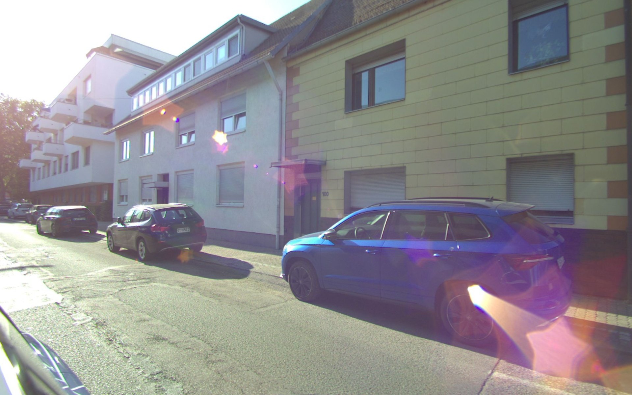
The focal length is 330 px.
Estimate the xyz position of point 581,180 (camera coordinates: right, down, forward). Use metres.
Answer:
(4.51, -0.26, 5.49)

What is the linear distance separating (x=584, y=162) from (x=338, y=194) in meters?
5.19

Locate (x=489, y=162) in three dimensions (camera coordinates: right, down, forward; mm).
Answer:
(3501, -644, 6423)

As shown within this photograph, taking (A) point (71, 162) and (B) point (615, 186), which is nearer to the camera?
(B) point (615, 186)

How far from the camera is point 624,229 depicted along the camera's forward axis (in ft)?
16.7

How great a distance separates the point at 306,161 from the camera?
9.88m

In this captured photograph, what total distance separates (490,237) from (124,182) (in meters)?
22.2

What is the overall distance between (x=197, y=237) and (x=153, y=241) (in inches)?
46.6

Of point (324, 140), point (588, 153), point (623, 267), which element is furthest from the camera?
point (324, 140)

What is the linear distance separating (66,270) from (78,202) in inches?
1205

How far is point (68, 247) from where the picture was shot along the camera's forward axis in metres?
15.3

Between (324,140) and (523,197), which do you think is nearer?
(523,197)

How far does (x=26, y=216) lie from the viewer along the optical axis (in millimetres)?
26248

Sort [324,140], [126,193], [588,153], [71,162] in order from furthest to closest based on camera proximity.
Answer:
[71,162]
[126,193]
[324,140]
[588,153]

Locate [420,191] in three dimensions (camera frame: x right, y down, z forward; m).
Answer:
(2.46, -0.11, 7.39)

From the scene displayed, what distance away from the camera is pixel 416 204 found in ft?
24.4

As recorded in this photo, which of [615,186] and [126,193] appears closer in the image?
[615,186]

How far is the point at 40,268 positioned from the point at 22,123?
72263 millimetres

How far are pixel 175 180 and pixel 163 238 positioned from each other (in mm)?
7558

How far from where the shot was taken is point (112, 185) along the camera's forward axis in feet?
88.5

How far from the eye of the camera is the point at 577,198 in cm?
549

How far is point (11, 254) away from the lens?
40.1 feet

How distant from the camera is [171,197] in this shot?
16152 millimetres
